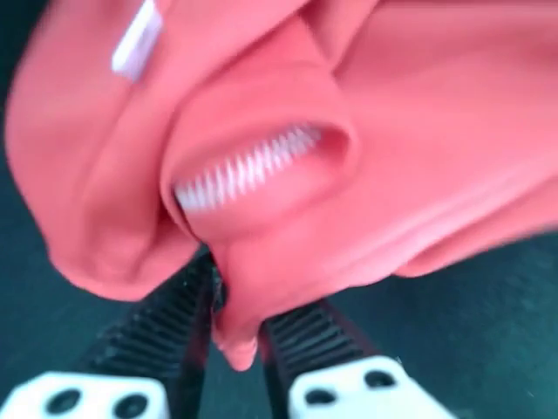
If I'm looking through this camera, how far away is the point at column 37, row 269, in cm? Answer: 19.9 cm
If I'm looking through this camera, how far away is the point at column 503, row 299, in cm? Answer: 19.2 cm
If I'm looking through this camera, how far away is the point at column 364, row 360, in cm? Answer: 8.2 cm
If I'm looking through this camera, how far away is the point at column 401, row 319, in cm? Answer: 19.7 cm
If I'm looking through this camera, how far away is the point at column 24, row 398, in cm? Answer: 6.9 cm
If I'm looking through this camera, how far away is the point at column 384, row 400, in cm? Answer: 7.2 cm
